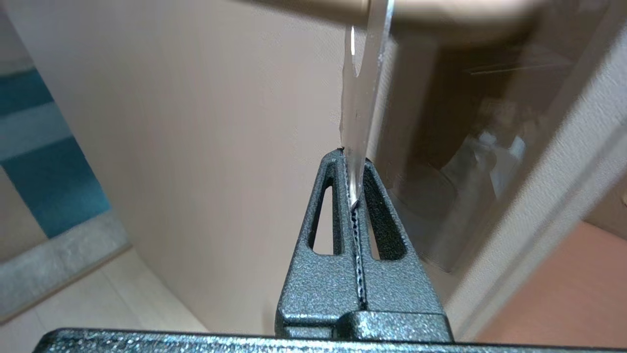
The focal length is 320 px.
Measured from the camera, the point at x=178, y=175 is 46 centimetres away.
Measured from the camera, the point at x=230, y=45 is 24 centimetres away.
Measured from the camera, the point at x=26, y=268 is 108 centimetres away.
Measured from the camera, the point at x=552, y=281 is 56 centimetres away.
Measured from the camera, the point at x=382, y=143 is 19 centimetres away.
